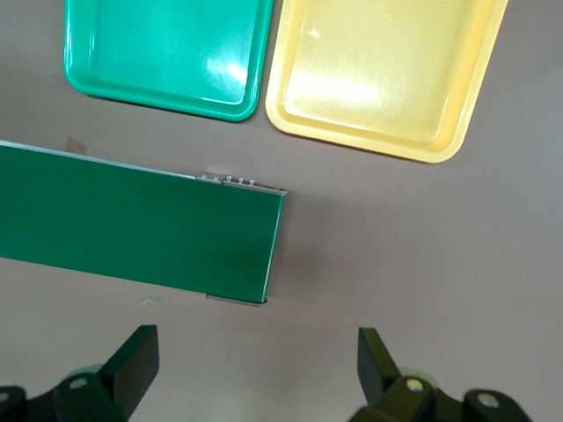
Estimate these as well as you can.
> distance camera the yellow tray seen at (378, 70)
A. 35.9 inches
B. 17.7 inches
B
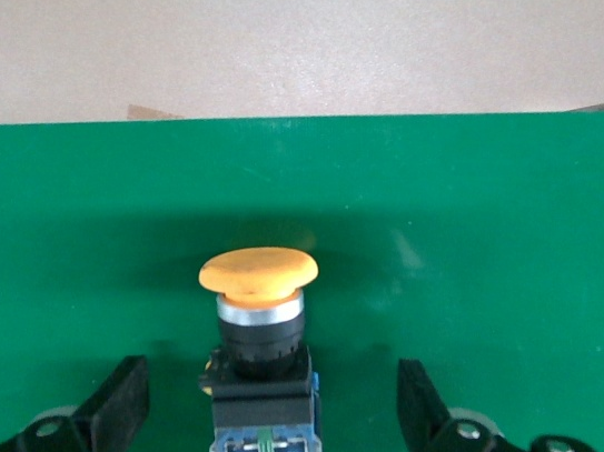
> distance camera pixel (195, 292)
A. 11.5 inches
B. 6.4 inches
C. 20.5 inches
B
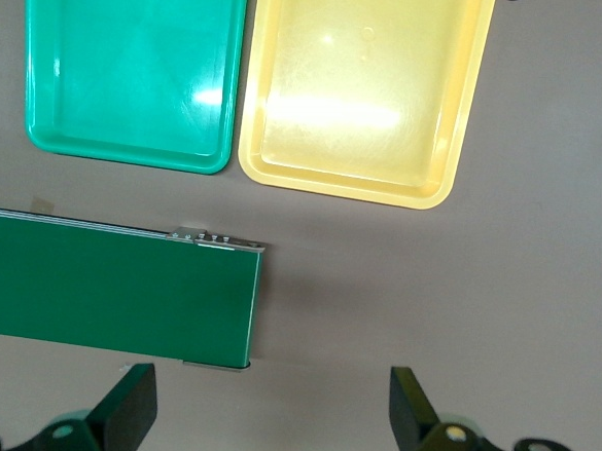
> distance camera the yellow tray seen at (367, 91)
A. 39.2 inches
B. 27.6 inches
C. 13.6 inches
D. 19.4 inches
D
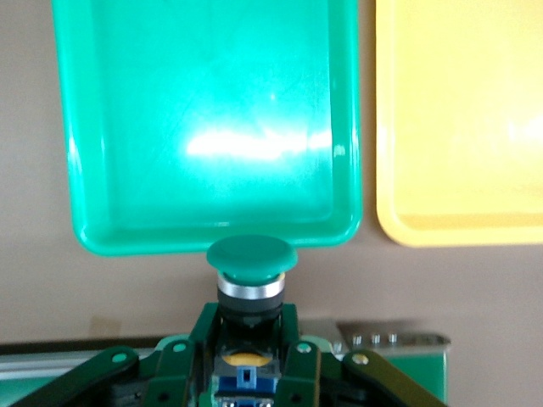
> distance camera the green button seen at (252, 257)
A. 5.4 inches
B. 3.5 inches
A
